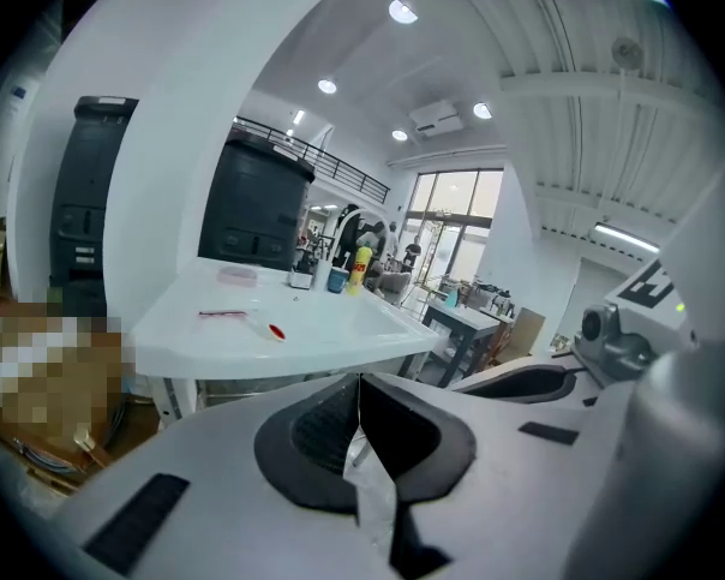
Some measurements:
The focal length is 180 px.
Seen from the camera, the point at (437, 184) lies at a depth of five hundred ninety-three centimetres.
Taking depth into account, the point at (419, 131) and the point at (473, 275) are four hundred eighty-six centimetres apart.
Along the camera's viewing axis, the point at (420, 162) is five hundred ninety-two centimetres out.
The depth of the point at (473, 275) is four hundred sixty-nine centimetres.
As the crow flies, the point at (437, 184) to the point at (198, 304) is seven hundred sixty centimetres.
